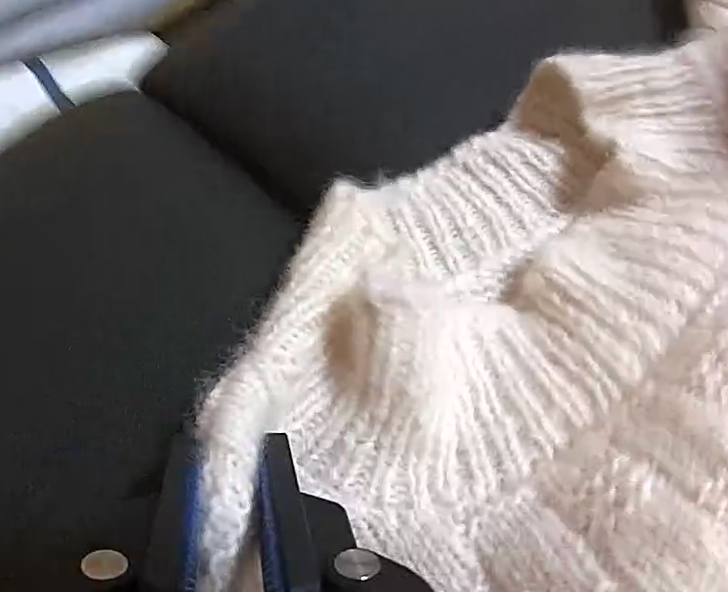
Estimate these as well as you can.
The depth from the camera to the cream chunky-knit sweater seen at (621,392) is 125 mm.
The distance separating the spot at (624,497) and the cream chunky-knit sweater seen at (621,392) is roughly 25 mm.
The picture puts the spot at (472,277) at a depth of 157 mm.
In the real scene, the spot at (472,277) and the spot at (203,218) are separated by 92 mm, point to point.
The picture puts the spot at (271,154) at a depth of 205 mm.
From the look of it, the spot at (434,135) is 214 mm from the camera.
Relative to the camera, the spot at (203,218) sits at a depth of 190 mm.
